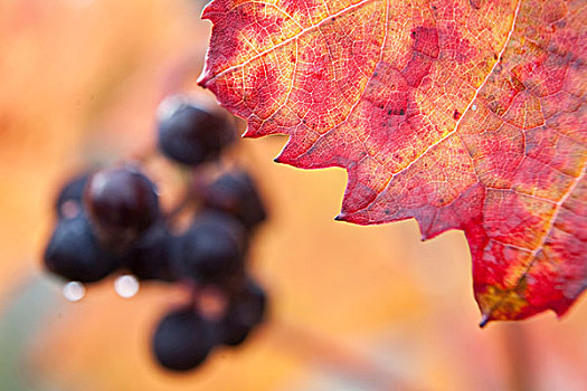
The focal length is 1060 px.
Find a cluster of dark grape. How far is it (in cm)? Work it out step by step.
Pixel: (161, 249)
Edges: (134, 164), (221, 343)
Apparent span = √((221 - 134)² + (343 - 164)²) = 199 px
Actual span ≈ 2.9 cm
Depth = focal length × actual span / apparent span = 1060 × 2.9 / 199 = 15.4 cm
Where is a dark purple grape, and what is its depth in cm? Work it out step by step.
Pixel: (121, 203)
Edges: (117, 168), (125, 245)
Apparent span = √((125 - 117)² + (245 - 168)²) = 77 px
Actual span ≈ 1.1 cm
Depth = focal length × actual span / apparent span = 1060 × 1.1 / 77 = 15.1 cm
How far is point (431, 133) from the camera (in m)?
0.110
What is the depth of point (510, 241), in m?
0.112
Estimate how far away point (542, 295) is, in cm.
11.2
